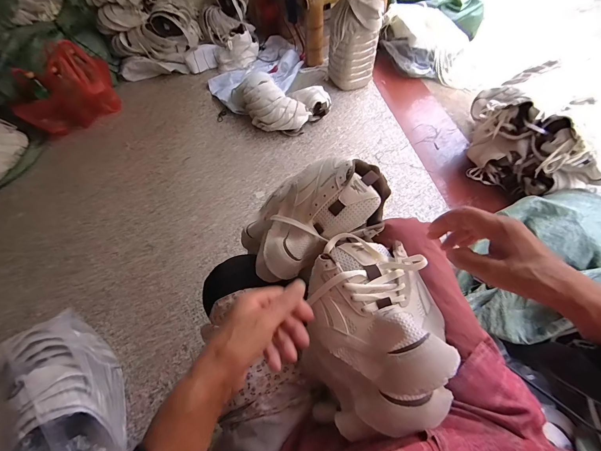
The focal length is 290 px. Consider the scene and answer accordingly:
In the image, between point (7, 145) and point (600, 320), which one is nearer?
point (600, 320)

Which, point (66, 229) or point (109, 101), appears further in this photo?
point (109, 101)

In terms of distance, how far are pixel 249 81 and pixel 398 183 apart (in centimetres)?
74.7

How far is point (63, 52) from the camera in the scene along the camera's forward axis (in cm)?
125.2

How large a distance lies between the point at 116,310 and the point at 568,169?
140.9 centimetres

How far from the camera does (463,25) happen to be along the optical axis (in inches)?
62.65

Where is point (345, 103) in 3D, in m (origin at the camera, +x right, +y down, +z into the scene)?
(0.201, -0.547, 1.342)

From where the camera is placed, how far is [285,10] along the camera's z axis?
1.475 m

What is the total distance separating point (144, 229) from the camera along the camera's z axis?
3.368ft

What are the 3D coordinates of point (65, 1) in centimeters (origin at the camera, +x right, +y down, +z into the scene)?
(-107.6, -102.2, 134.0)

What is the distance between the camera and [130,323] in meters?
0.840

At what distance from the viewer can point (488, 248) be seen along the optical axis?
30.7 centimetres

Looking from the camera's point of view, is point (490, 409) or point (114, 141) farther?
point (114, 141)

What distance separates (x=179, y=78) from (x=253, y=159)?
2.469 ft

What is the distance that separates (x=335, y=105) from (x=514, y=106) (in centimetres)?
67.8

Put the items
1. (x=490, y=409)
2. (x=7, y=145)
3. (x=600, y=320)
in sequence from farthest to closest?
(x=7, y=145) → (x=490, y=409) → (x=600, y=320)

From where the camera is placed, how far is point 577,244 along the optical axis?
70.2 centimetres

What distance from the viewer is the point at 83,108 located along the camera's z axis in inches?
51.22

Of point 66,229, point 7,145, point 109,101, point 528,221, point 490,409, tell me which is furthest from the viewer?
point 109,101

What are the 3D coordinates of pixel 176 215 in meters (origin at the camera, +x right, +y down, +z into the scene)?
(-0.451, -0.034, 1.051)

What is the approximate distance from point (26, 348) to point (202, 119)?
104.9 cm

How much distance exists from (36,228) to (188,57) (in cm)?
107.2

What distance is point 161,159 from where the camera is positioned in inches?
47.71
